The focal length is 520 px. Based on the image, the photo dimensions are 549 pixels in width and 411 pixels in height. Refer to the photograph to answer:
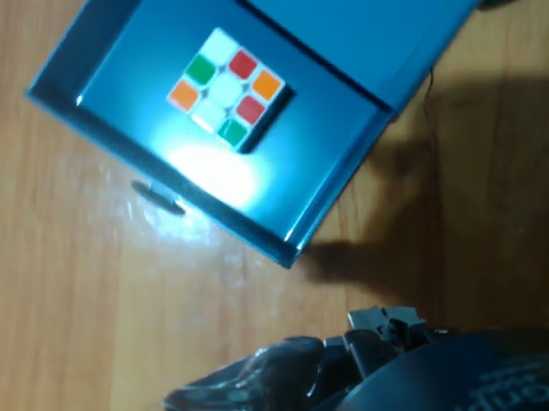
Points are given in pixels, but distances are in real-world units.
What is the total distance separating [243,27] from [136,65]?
8.2 cm

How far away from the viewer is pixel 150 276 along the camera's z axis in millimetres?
392

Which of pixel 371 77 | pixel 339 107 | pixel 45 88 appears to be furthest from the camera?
pixel 339 107

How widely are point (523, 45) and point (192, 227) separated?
0.287 metres

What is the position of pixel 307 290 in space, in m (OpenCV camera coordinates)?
(0.025, 0.065, 0.393)

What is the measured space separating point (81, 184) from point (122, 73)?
0.087 meters

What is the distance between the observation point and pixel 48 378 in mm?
393

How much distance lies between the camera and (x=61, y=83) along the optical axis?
1.156ft

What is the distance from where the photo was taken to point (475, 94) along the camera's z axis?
391 millimetres

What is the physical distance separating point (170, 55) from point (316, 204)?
15.3 cm

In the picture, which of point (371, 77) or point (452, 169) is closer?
point (371, 77)

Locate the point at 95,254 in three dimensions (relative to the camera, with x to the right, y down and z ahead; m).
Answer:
(-0.133, 0.036, 0.390)

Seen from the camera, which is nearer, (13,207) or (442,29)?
(442,29)

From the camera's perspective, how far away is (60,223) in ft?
1.277

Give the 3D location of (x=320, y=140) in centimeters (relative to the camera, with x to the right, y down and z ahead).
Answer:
(3.5, -4.8, 38.6)

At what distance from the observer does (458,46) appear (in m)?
0.390

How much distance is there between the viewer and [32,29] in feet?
1.261

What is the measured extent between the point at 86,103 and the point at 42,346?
0.183 m

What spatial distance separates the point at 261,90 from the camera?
1.063 feet

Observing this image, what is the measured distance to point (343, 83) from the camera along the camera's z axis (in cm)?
38.2

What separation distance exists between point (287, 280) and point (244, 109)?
13.9cm

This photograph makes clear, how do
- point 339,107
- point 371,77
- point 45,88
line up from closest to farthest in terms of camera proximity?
point 371,77
point 45,88
point 339,107

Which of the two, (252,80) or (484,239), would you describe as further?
(484,239)
